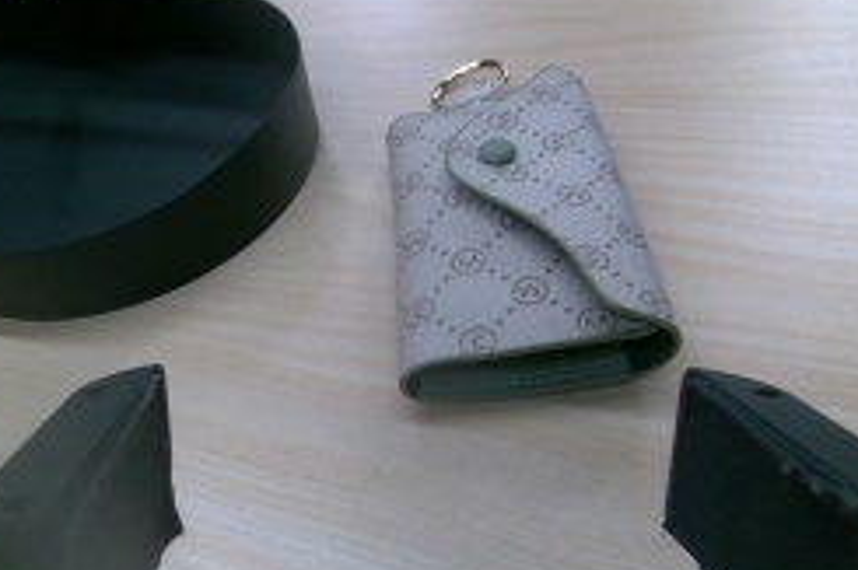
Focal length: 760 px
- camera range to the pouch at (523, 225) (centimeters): 19
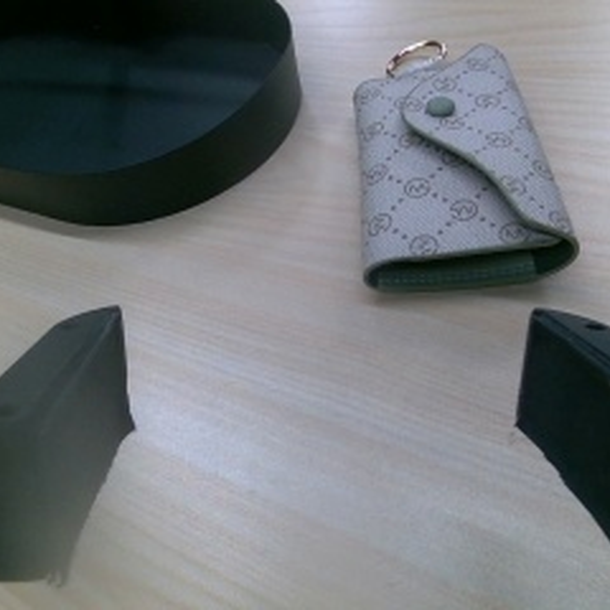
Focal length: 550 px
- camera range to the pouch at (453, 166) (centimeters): 19
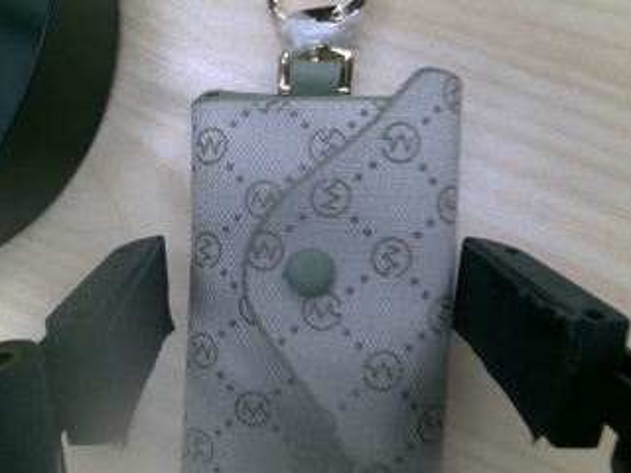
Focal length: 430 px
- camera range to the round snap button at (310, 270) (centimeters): 9
